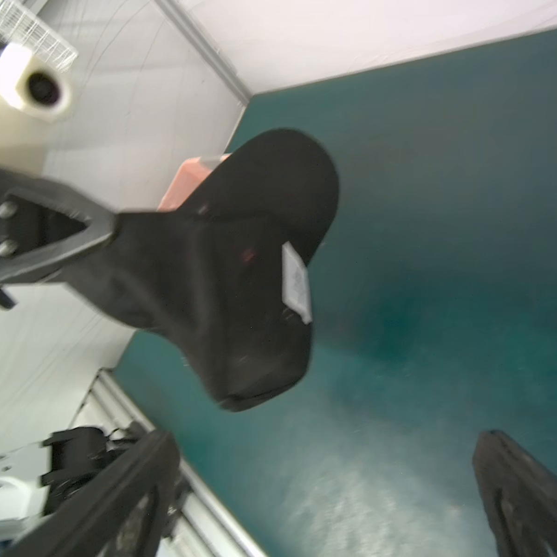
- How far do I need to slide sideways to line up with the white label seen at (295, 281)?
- 2.1 cm to the left.
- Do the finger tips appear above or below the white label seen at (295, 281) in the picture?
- Below.
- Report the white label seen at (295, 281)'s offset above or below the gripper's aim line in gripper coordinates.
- 3.0 cm down.
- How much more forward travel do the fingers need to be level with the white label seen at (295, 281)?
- 15.5 cm.
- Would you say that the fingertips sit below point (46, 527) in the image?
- No.
